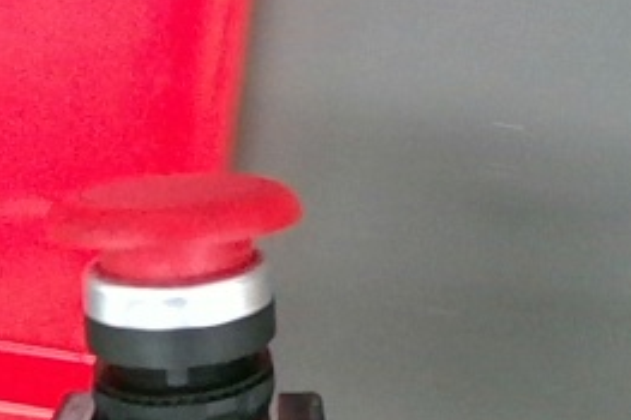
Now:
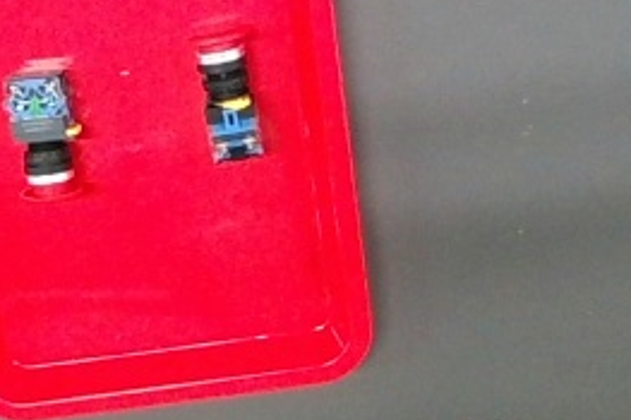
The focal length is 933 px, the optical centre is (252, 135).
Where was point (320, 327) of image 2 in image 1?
hidden
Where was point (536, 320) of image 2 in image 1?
out of view
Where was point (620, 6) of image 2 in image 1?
out of view
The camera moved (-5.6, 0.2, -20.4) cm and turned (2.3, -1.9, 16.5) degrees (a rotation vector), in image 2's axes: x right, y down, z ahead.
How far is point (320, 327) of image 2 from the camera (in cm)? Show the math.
In image 1: hidden, so can't triangulate
Depth by eye ≈ 61.5 cm
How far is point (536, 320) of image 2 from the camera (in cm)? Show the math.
In image 1: out of view, so can't triangulate
Depth by eye ≈ 61.6 cm
